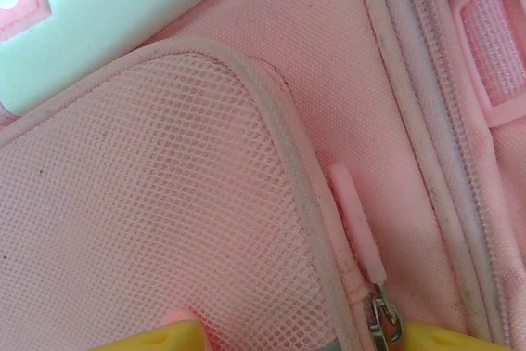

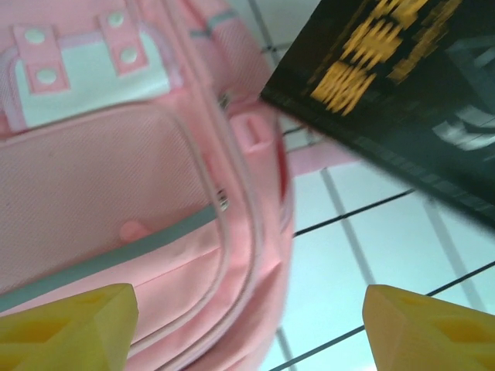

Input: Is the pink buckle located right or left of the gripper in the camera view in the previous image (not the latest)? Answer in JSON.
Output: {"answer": "right"}
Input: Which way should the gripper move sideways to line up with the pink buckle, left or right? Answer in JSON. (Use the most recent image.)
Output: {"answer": "left"}
